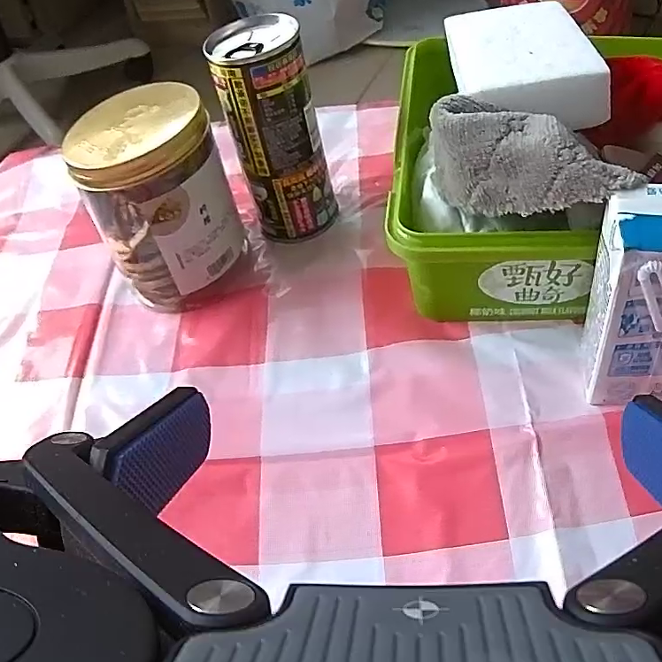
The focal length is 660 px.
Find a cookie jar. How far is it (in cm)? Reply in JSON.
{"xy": [157, 201], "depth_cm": 31.6}
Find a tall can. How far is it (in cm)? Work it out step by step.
Location: (272, 130)
Edge pixels: (234, 141), (315, 116)
Size in pixels = √((315 − 234)² + (141 − 116)²) = 85 px
Actual size ≈ 4.7 cm
Depth = focal length × actual size ÷ size in pixels = 660 × 4.7 ÷ 85 = 36.5 cm
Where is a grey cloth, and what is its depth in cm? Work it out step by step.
Location: (511, 165)
Edge pixels: (522, 218), (547, 114)
Size in pixels = √((547 − 522)² + (218 − 114)²) = 107 px
Actual size ≈ 4.4 cm
Depth = focal length × actual size ÷ size in pixels = 660 × 4.4 ÷ 107 = 27.1 cm
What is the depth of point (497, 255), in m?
0.30
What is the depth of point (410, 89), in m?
0.39
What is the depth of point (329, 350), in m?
0.34
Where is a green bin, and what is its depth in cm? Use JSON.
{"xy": [440, 263], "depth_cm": 31.1}
